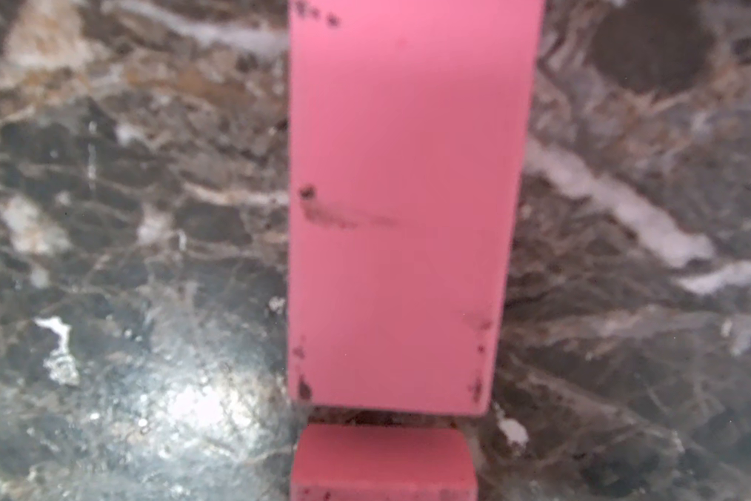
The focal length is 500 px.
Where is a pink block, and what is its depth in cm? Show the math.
Pixel: (425, 50)
Opposite edges: (290, 131), (523, 146)
Size in pixels = sqrt((523 - 290)^2 + (146 - 131)^2) = 233 px
True size: about 2.8 cm
Depth = focal length * true size / size in pixels = 500 * 2.8 / 233 = 6.0 cm
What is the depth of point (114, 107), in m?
0.075
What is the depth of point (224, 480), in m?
0.094
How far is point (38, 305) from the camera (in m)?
0.085
